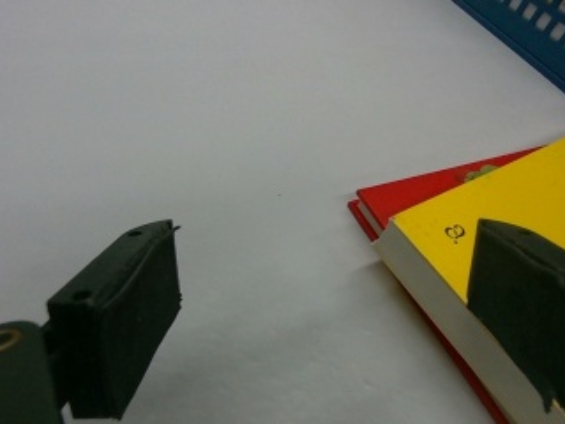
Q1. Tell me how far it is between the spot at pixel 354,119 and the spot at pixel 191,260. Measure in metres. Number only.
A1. 0.128

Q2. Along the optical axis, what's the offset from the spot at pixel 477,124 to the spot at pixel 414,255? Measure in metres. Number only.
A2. -0.112

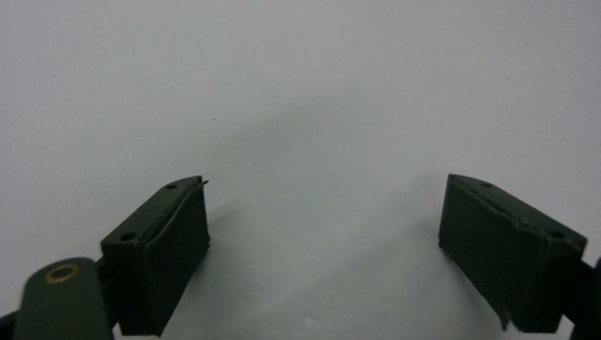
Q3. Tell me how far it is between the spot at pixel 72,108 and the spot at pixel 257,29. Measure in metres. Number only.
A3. 0.091

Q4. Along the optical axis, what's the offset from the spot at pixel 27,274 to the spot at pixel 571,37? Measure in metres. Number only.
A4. 0.061

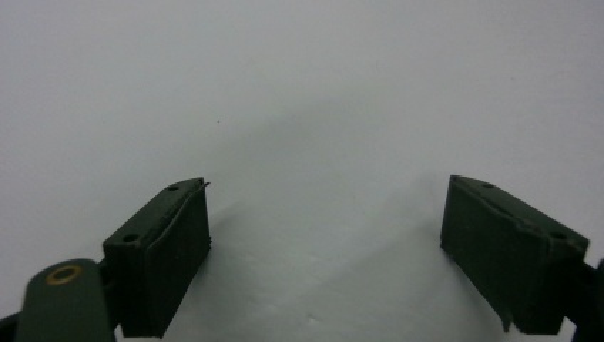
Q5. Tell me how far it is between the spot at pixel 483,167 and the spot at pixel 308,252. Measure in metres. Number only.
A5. 0.074

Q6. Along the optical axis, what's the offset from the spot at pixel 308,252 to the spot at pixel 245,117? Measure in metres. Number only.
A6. 0.028

